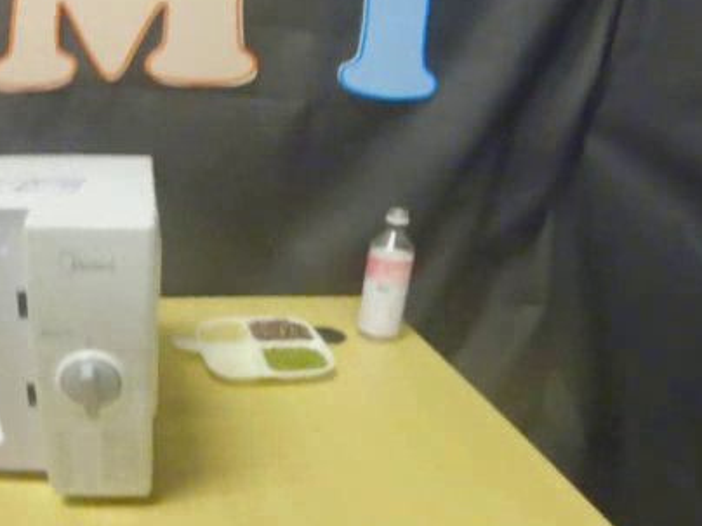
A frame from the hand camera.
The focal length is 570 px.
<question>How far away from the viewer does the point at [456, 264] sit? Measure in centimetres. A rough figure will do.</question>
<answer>Approximately 96 centimetres.</answer>
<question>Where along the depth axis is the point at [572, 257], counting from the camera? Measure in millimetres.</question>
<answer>989 millimetres, roughly.</answer>
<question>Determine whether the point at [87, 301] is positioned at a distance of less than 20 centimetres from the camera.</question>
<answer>No.</answer>
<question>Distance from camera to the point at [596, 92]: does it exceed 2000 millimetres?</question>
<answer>No.</answer>
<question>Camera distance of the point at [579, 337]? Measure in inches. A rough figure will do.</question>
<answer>Close to 38 inches.</answer>
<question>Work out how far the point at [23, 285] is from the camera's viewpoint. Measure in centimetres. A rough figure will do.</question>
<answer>The depth is 32 centimetres.</answer>
